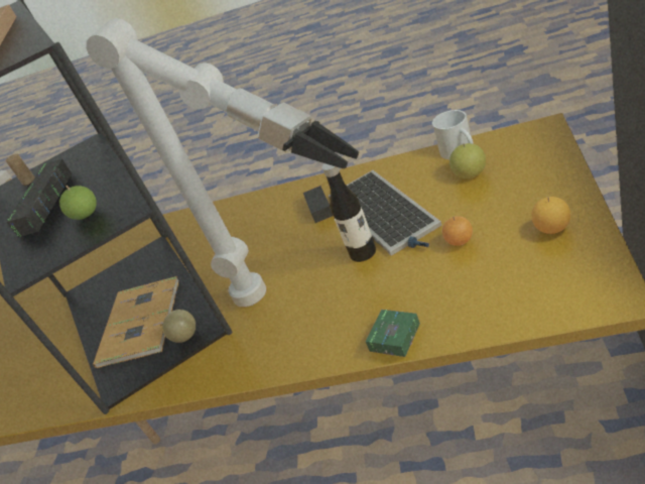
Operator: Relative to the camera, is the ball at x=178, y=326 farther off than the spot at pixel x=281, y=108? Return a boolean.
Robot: true
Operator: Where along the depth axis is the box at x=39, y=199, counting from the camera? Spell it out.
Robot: four feet
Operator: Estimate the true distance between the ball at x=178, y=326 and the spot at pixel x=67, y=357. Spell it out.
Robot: one foot
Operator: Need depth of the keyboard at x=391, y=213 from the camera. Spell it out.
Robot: five feet
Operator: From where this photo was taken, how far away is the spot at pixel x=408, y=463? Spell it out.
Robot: six feet
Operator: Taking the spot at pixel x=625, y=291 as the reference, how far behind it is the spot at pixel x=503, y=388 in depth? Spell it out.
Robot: three feet
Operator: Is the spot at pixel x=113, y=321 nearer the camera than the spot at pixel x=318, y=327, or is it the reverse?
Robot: the spot at pixel x=318, y=327
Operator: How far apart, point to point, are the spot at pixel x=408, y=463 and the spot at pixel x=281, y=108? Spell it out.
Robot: four feet
